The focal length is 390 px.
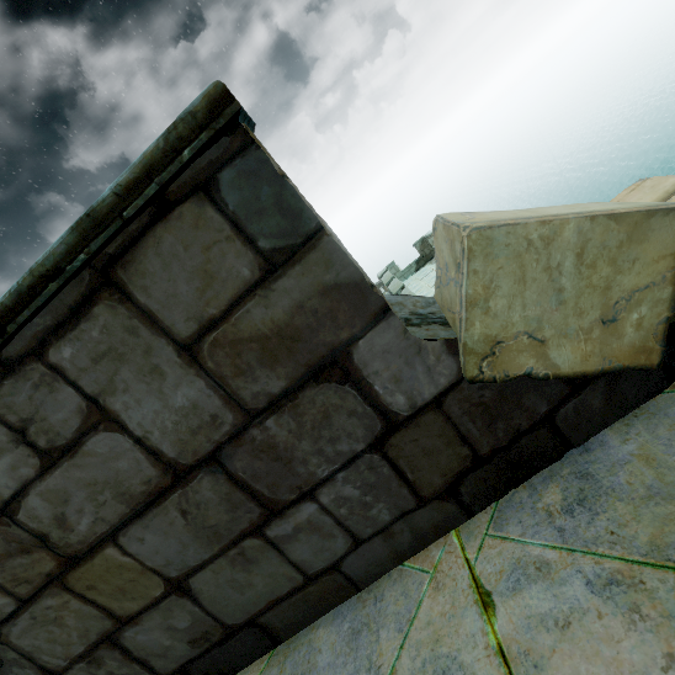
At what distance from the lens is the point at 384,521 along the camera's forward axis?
1482mm

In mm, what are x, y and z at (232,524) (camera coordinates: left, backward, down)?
(394, -1469, 704)

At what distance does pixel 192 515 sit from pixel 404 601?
84 cm

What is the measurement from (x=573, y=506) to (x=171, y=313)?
4.68ft

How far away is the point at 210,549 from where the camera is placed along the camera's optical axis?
1.50 metres

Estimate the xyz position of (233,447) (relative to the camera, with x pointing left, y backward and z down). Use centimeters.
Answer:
(37, -139, 39)

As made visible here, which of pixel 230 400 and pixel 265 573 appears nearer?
pixel 230 400

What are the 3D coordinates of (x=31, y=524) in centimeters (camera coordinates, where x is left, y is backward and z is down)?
(111, -146, 68)

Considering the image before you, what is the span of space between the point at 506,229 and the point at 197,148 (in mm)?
899

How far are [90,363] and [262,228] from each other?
0.71 m

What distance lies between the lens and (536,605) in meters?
1.07

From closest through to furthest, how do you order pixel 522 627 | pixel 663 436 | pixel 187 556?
pixel 522 627
pixel 663 436
pixel 187 556

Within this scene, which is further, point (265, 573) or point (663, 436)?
point (265, 573)

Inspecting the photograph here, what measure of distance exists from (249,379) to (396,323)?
520 millimetres

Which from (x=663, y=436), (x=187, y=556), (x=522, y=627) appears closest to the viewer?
(x=522, y=627)

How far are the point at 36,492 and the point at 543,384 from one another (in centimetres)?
182

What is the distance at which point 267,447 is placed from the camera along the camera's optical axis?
1.39m

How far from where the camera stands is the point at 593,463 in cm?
130

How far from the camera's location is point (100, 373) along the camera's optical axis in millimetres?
1306

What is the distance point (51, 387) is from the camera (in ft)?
4.32

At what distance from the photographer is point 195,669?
5.52 ft

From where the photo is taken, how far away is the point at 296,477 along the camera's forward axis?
4.65 ft

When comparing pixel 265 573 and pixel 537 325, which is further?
pixel 265 573
